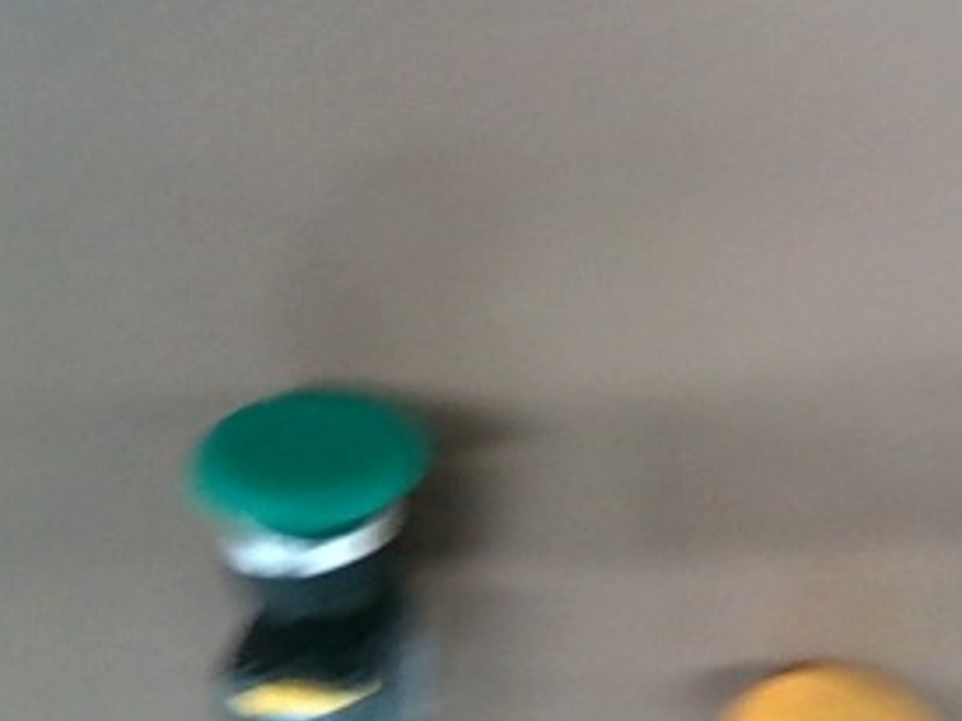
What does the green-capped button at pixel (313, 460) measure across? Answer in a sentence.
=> The real-world width of the green-capped button at pixel (313, 460) is close to 3.9cm.
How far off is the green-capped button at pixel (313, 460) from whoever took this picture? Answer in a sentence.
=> Looking through the camera, the green-capped button at pixel (313, 460) is about 22.9cm away.
